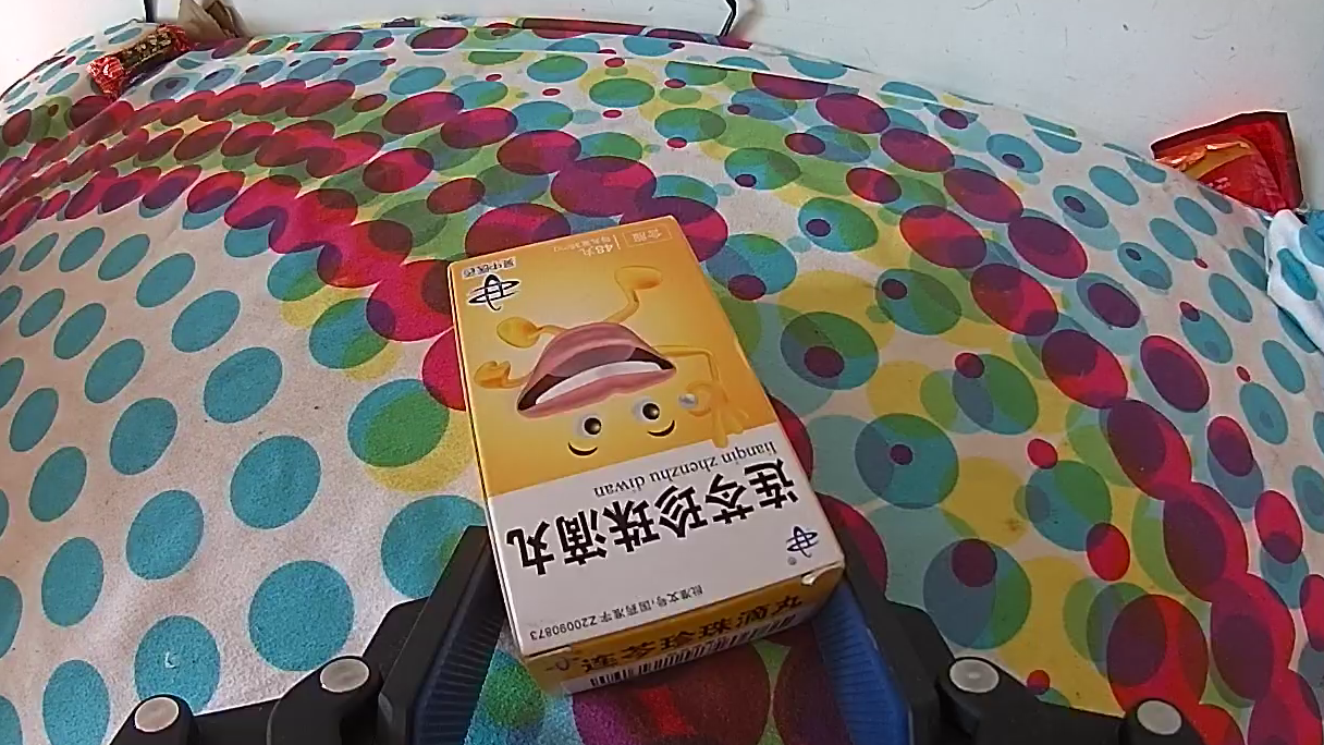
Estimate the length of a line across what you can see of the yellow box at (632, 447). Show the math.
Real size: about 4.9 cm
Opposite edges: (483, 484), (773, 413)
Apparent size = sqrt((773 - 483)^2 + (484 - 413)^2) = 299 px
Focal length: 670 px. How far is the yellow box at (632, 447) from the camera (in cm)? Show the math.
Distance = focal length * real size / apparent size = 670 * 4.9 / 299 = 11.0 cm
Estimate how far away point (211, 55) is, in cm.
29.3
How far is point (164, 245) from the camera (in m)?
0.19
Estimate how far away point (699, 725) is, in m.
0.11
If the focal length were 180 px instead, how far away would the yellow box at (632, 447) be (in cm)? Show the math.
Distance = focal length * real size / apparent size = 180 * 4.9 / 299 = 2.9 cm
